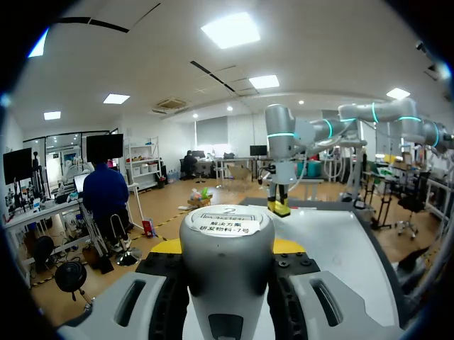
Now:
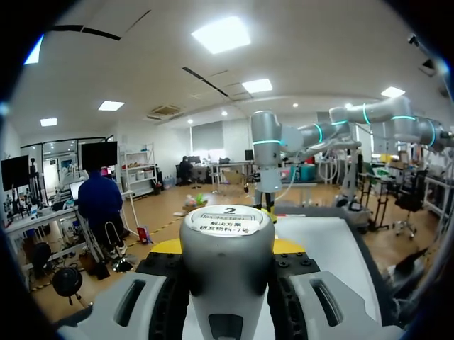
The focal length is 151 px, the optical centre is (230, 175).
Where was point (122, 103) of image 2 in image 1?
[127, 96]
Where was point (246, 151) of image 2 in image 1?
[251, 147]
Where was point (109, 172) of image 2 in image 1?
[114, 165]
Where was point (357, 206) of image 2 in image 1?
[361, 204]
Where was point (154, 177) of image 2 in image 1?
[158, 171]
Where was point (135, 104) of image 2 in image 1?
[140, 97]
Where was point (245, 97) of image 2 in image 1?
[252, 93]
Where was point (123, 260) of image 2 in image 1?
[127, 253]
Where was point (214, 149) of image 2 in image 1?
[218, 144]
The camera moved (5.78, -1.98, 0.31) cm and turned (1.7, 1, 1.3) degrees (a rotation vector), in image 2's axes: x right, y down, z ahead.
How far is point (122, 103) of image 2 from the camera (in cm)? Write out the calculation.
In image 1: (127, 96)
Lens distortion: too large to triangulate
Estimated depth ≈ 254.2 cm
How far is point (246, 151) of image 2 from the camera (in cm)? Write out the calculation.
In image 1: (251, 147)
Lens distortion: small
With the camera's turn undone = (251, 147) rotated by (-1.7, -1, -1.3) degrees = (248, 151)
Shift in x = 248 - 246 = 2 px, too small to triangulate
Estimated depth ≈ 503.5 cm
